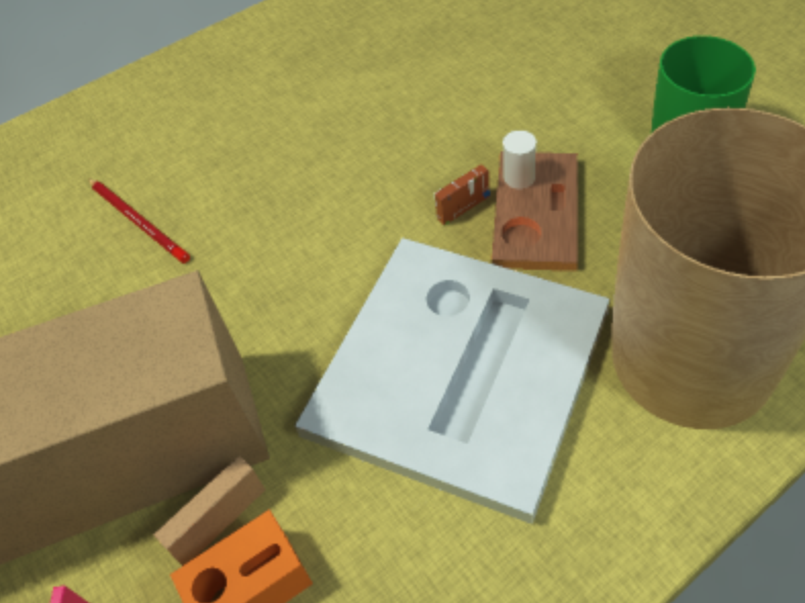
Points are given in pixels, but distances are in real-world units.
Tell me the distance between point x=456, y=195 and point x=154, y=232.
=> 26.5 centimeters
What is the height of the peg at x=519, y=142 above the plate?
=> 4.4 centimeters
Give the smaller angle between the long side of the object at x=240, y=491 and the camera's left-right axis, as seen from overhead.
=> 46°
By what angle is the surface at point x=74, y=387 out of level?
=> 0°
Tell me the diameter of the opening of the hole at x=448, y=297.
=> 3.4 centimeters
